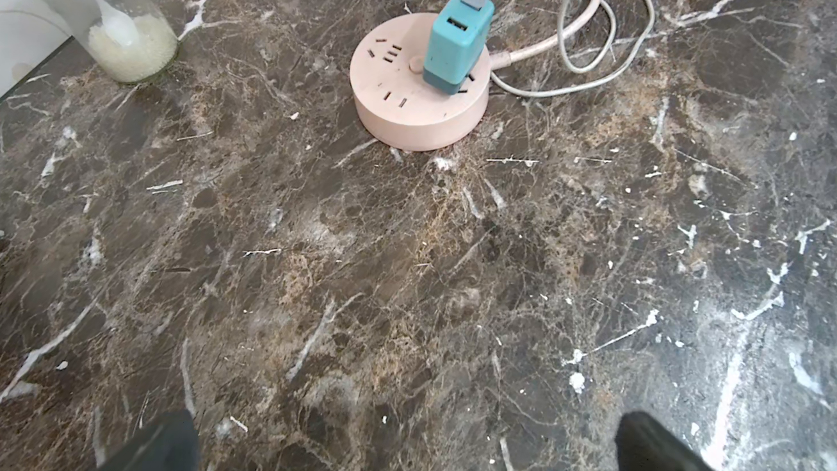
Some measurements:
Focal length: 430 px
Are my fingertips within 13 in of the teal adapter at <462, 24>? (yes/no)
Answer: yes
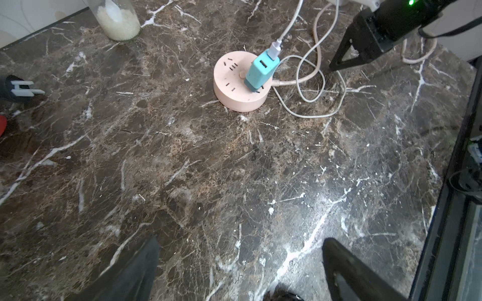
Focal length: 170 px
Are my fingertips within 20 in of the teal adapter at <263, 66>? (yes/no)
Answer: yes
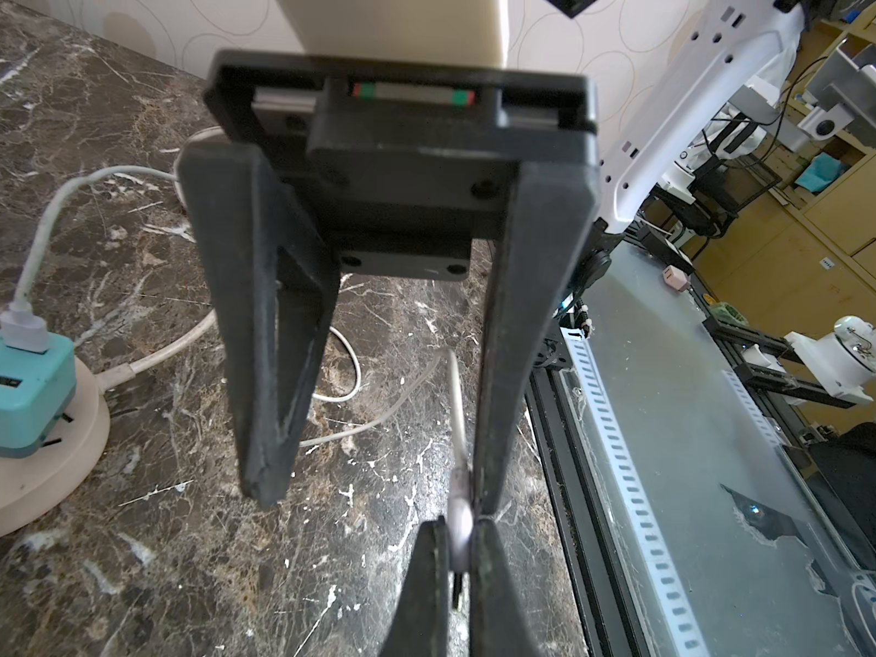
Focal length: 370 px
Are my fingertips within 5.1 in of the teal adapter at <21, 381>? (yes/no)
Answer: no
